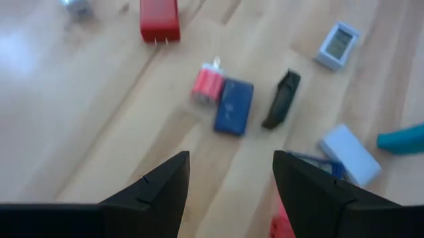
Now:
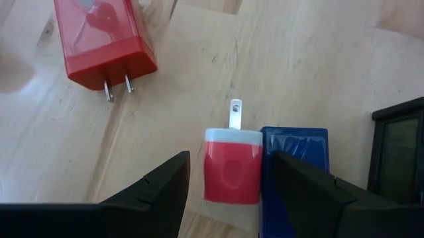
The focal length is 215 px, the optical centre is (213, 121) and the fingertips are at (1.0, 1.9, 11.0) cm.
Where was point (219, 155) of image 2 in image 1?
[206, 74]
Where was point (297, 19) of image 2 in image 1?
[254, 34]
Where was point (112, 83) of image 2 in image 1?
[156, 40]
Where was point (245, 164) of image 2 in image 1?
[216, 82]
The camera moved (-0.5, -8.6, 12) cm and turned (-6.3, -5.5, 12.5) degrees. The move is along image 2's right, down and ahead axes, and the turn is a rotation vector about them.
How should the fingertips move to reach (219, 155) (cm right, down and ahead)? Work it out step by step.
Same point in image 1: (206, 74)
Lens distortion: small
Corrected for the turn = (206, 74) rotated by (6.3, 5.5, -12.5) degrees = (214, 49)
Parallax in y = 49 - 155 = -106 px
Pixels from centre = 49 - 121 = -72 px
Depth = (focal length × move down - pixels from centre × move ahead) / parallax = (215 × (-8.6) - (-72) × 12) / (-106) = (-1849 - (-864)) / (-106) = -985 / (-106) = 9.3 cm
Right of the camera = (x - centre x) × depth / focal length = (219 - 213) × 9.3 / 215 = 0.3 cm
Down from the camera = (y - centre y) × depth / focal length = (155 - 121) × 9.3 / 215 = 1.5 cm
From the fingertips = (right, down, depth) - fingertips = (0.3, 1.5, 9.3) - (1.0, 1.9, 11.0) = (-0.7, -0.4, -1.7) cm
Is that point where the fingertips would close? yes
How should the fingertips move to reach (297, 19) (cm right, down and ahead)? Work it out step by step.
Same point in image 1: (254, 34)
Lens distortion: small
Corrected for the turn = (254, 34) rotated by (6.3, 5.5, -12.5) degrees = (254, -7)
Parallax in x = 254 - 297 = -43 px
Pixels from centre = 254 - 213 = 41 px
Depth = (focal length × move right - pixels from centre × move ahead) / parallax = (215 × (-0.5) - 41 × 12) / (-43) = (-107.5 - 492) / (-43) = -599.5 / (-43) = 13.9 cm
Right of the camera = (x - centre x) × depth / focal length = (297 - 213) × 13.9 / 215 = 5.4 cm
Down from the camera = (y - centre y) × depth / focal length = (19 - 121) × 13.9 / 215 = -6.6 cm
From the fingertips = (right, down, depth) - fingertips = (5.4, -6.6, 13.9) - (1.0, 1.9, 11.0) = (4.4, -8.5, 2.9) cm
Is that point where the fingertips would close? no
